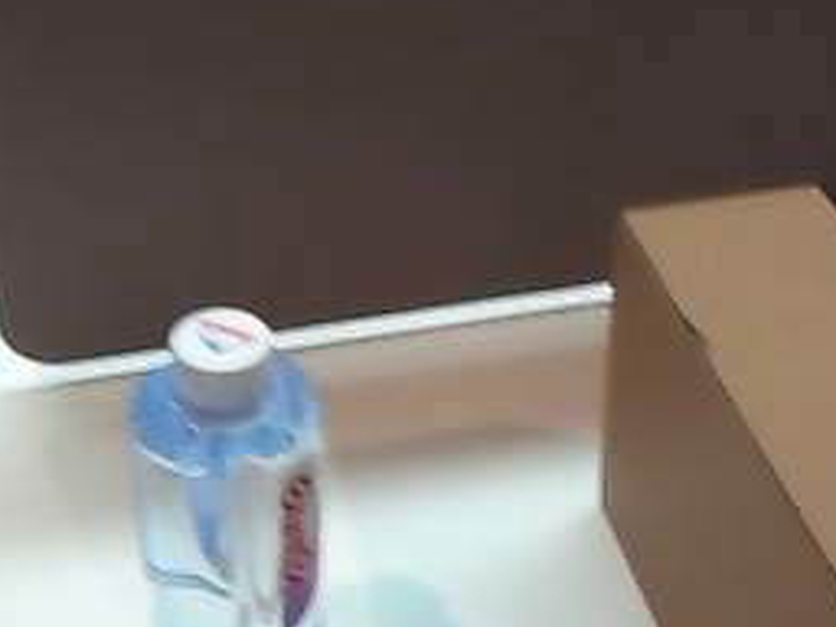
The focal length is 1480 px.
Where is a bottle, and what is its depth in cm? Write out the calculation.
Pixel: (230, 416)
Endpoints: (151, 581), (317, 578)
Span in pixels = √((317 − 151)² + (581 − 578)²) = 166 px
Physical span ≈ 5.7 cm
Distance = focal length × physical span / span in pixels = 1480 × 5.7 / 166 = 50.8 cm
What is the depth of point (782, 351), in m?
0.556
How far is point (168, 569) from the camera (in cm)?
49.7
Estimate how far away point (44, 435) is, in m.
0.777
